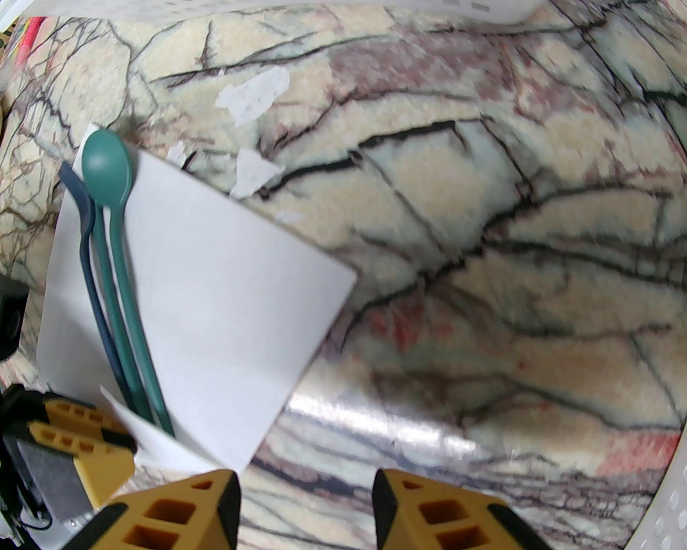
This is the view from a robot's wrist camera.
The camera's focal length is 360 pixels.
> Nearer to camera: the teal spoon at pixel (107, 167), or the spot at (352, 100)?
the spot at (352, 100)
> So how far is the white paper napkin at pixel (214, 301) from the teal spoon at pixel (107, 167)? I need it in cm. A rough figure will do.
9cm
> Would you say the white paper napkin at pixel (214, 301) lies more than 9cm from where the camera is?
yes
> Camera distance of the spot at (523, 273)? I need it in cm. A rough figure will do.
10cm
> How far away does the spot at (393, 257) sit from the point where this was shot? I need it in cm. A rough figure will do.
12cm
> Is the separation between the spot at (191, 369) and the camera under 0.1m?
no
